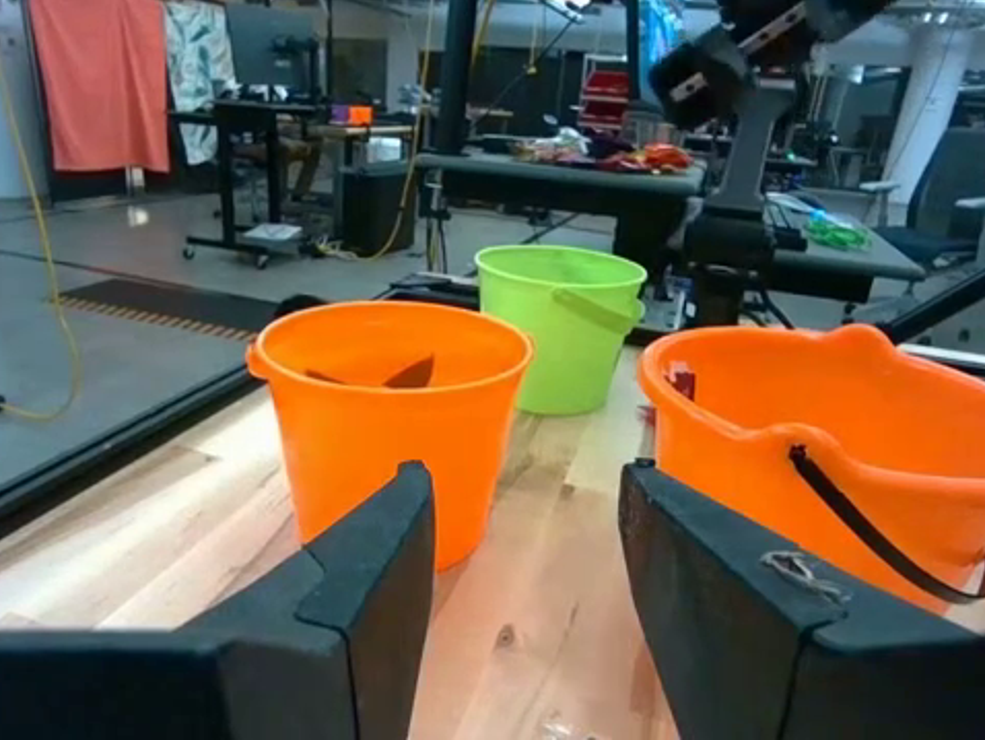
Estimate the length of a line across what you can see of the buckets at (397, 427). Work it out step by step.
Actual size ≈ 12.2 cm
Opposite edges: (273, 400), (506, 452)
Size in the image = √((506 − 273)² + (452 − 400)²) = 239 px
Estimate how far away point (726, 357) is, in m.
0.354
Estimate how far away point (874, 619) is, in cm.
5.9
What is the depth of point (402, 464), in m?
0.108
